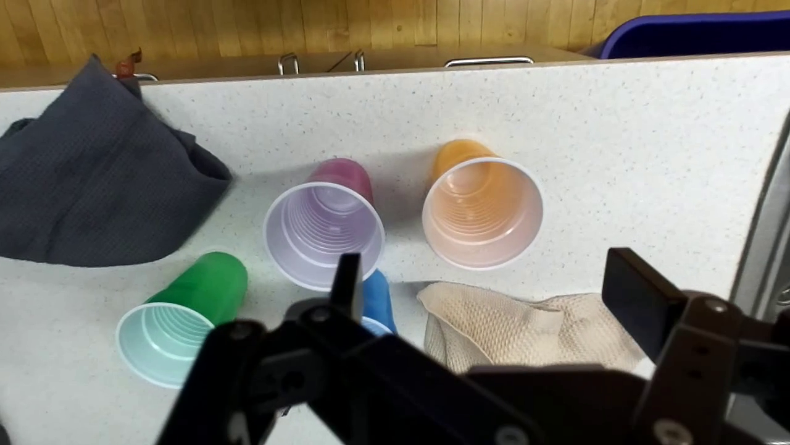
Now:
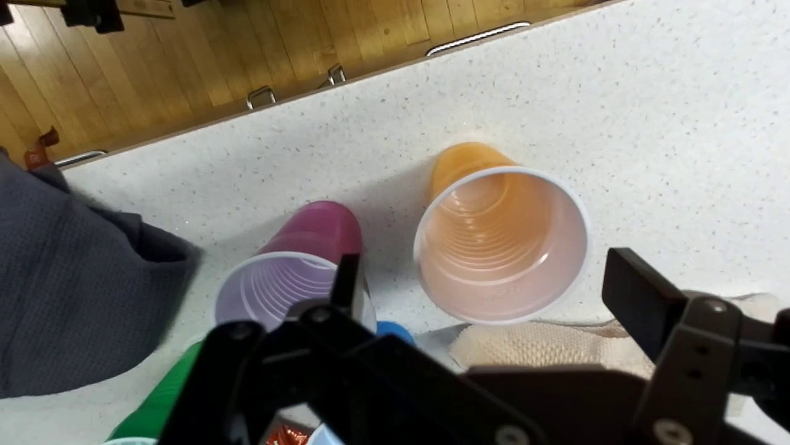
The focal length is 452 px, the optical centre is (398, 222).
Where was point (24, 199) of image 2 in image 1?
[110, 101]
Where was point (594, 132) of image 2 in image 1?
[561, 154]
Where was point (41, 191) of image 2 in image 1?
[125, 98]
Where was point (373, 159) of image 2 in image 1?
[394, 136]
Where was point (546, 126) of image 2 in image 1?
[528, 141]
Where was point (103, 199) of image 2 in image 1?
[168, 117]
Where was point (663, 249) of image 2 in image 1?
[591, 253]
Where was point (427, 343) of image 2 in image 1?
[399, 289]
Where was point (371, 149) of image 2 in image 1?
[395, 127]
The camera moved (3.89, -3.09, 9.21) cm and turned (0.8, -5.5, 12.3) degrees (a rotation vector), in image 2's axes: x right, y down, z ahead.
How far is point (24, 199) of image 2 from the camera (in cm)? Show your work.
In image 1: (110, 101)
Lens distortion: small
With the camera's turn undone = (110, 101) rotated by (-0.8, 5.5, -12.3) degrees = (151, 170)
Parallax in x = 151 - 24 = 127 px
Pixels from centre = 151 - 398 = -247 px
Depth = (focal length * move right - pixels from centre * move ahead) / parallax = (452 * 3.89 - (-247) * 9.21) / 127 = (1758.28 - (-2274.87)) / 127 = 4033.15 / 127 = 31.8 cm
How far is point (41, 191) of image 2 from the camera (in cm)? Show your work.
In image 1: (125, 98)
Lens distortion: small
With the camera's turn undone = (125, 98) rotated by (-0.8, 5.5, -12.3) degrees = (164, 164)
Parallax in x = 164 - 41 = 123 px
Pixels from centre = 164 - 398 = -234 px
Depth = (focal length * move right - pixels from centre * move ahead) / parallax = (452 * 3.89 - (-234) * 9.21) / 123 = (1758.28 - (-2155.14)) / 123 = 3913.42 / 123 = 31.8 cm
